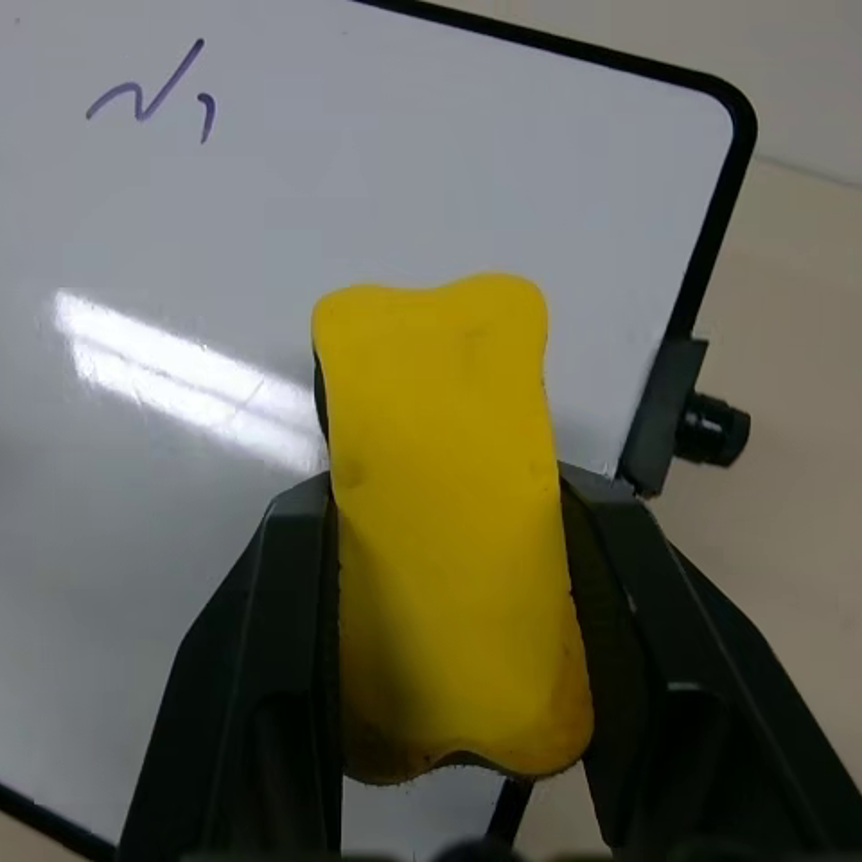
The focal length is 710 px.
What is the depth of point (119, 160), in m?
0.157
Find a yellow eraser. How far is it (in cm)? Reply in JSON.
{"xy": [460, 642], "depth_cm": 8.2}
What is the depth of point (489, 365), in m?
0.101
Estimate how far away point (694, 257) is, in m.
0.138
